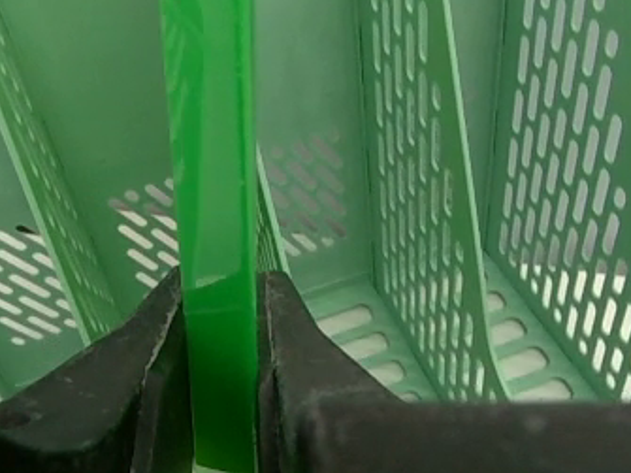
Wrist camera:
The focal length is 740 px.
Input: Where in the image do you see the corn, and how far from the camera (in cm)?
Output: not in view
Input: Where in the image do you see a thin green folder, and how far from the camera (in cm)?
Output: column 206, row 83, 7.9 centimeters
Input: At what distance from the camera does point column 100, row 249 appear in cm? Just the number.
Output: 36.8
Input: need distance point column 415, row 181 to the green file rack at pixel column 460, row 140
Give it in cm. Just the number.
Output: 6.9
